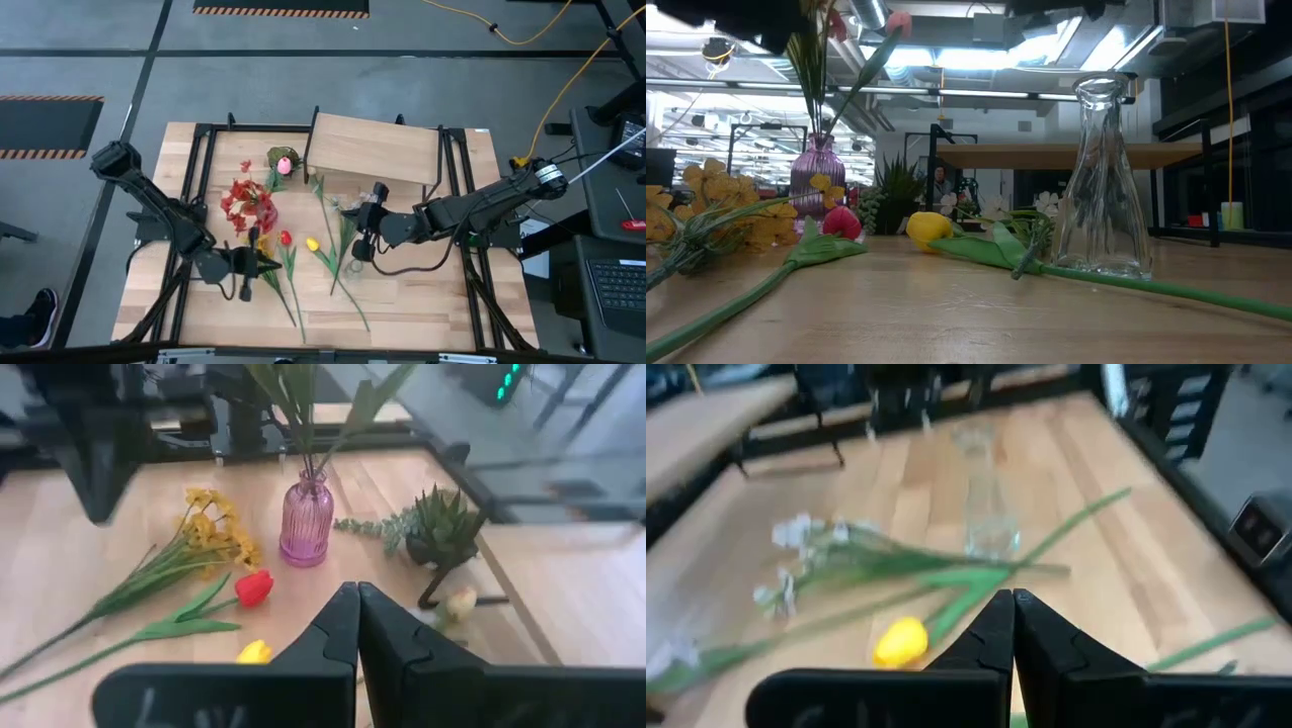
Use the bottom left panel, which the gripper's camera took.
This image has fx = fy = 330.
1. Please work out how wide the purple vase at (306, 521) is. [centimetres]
Around 5.7 centimetres
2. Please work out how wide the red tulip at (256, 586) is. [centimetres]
Around 4.0 centimetres
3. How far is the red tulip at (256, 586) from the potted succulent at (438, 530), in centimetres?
Around 21.8 centimetres
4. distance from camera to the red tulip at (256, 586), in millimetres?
Around 357 millimetres
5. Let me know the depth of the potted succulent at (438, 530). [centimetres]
Around 38.2 centimetres
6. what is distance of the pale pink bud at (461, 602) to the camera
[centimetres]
Around 39.7 centimetres
